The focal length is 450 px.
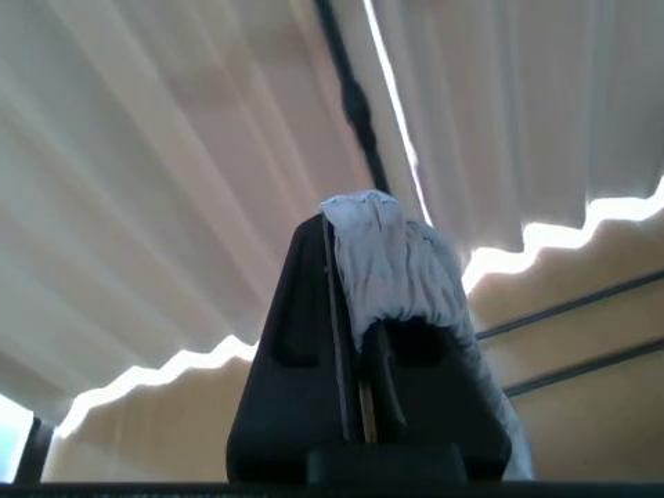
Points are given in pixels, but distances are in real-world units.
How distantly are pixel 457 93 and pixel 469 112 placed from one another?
2.17 inches

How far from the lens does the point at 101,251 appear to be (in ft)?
3.35

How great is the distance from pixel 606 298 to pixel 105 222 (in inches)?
46.62

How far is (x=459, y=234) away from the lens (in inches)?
46.15

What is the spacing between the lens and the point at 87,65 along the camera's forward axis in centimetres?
75.7

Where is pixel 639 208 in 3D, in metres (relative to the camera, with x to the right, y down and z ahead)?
(0.790, -0.105, 1.191)

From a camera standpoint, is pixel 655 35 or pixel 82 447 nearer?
pixel 655 35

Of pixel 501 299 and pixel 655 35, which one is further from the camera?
pixel 501 299

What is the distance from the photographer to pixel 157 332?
1242mm

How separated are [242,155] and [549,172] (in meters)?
0.71

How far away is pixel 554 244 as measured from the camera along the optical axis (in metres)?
1.23

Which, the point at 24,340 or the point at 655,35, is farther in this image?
the point at 24,340

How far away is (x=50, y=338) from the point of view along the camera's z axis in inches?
46.78

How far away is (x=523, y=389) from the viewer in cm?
103.3

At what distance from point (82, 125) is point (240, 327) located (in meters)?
0.68

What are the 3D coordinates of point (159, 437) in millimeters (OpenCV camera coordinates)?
(-494, 541, 1250)

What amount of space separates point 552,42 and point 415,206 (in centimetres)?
42.0

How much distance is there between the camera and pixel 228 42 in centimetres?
77.3

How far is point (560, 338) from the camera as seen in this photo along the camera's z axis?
108.2cm

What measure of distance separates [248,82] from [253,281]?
531 millimetres

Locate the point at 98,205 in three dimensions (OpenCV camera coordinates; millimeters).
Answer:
(-505, -95, 940)
